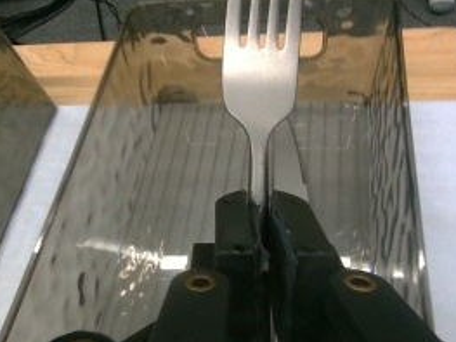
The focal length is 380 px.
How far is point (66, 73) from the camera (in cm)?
34.8
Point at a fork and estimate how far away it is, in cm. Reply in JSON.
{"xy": [259, 63], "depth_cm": 10.0}
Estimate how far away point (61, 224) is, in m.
0.173
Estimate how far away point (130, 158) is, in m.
0.240
